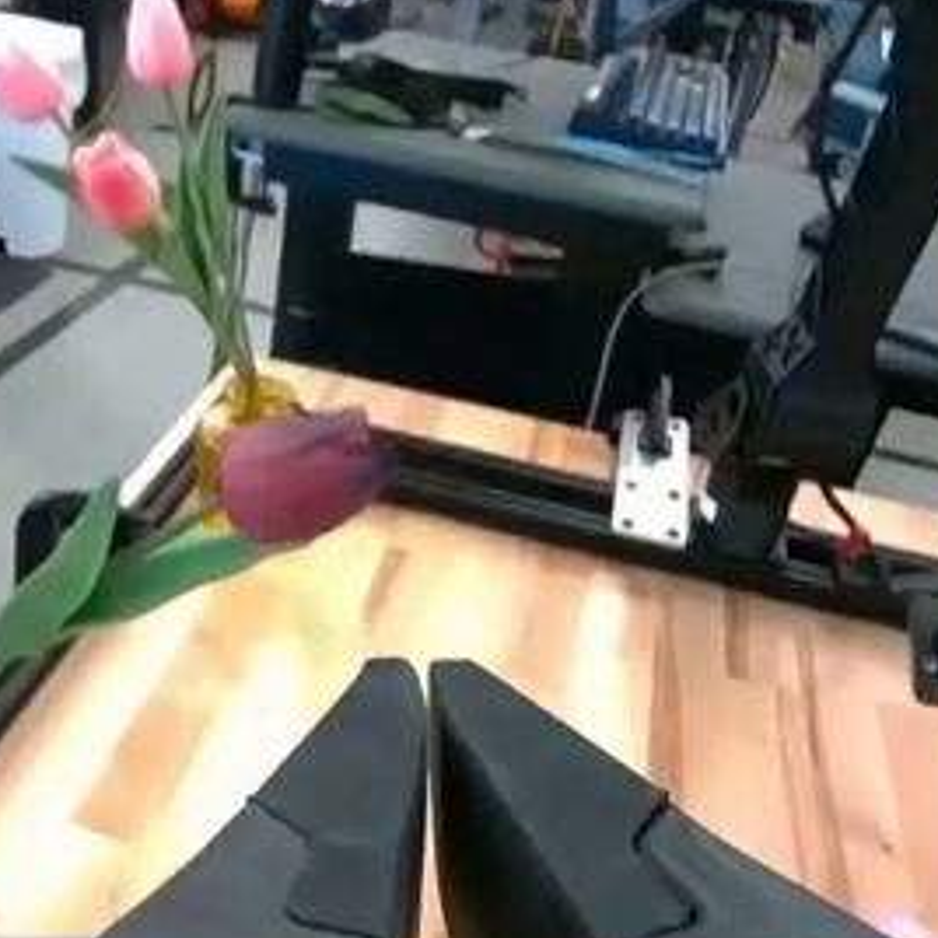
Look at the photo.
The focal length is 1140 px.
Which vertical edge of the picture, right or left, is nearest to the white bin at (8, 211)? Left
Would the NumPy slice img[:, img.shape[1] // 2:] include the part of the white bin at (8, 211)? No
